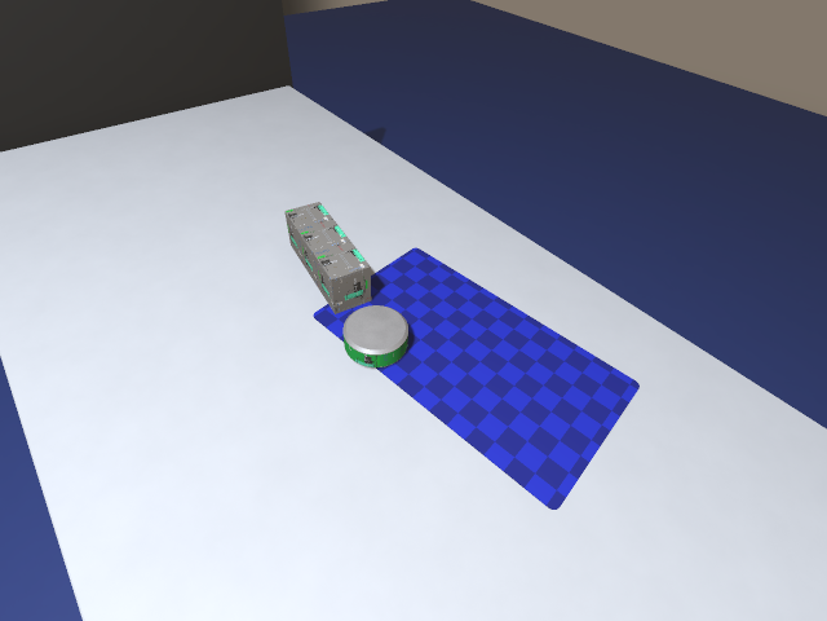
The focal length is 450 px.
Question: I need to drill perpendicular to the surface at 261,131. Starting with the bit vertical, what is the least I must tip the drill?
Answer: 0°

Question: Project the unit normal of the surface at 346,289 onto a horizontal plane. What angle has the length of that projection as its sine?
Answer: 90°

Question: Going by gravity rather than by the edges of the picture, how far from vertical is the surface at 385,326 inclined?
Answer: 90°

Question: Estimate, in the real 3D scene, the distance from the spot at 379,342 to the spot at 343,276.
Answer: 10.5 cm

